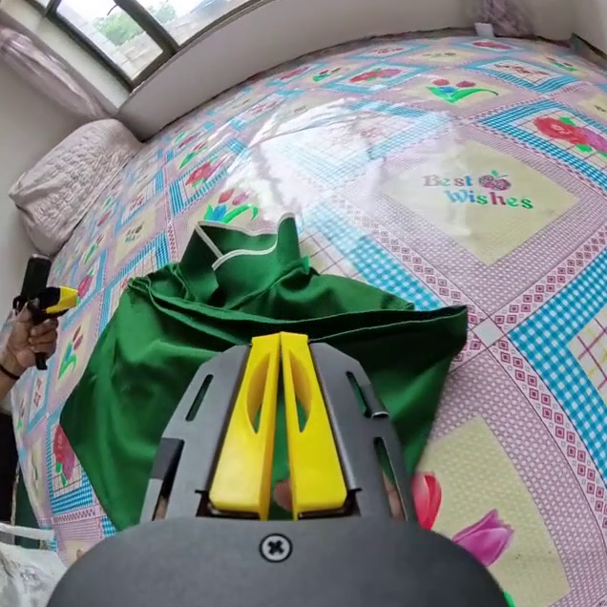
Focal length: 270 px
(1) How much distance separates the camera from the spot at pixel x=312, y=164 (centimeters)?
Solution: Around 57 centimeters.
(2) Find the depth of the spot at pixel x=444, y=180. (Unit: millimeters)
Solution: It's roughly 390 millimeters from the lens.
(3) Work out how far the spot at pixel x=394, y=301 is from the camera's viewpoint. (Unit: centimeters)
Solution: I'd estimate 31 centimeters.
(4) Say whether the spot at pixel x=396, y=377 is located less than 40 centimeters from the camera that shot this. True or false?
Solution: True
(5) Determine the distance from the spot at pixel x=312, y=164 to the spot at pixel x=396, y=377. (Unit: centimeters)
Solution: Around 50 centimeters.
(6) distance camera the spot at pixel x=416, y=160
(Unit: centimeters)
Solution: Depth: 44 centimeters.
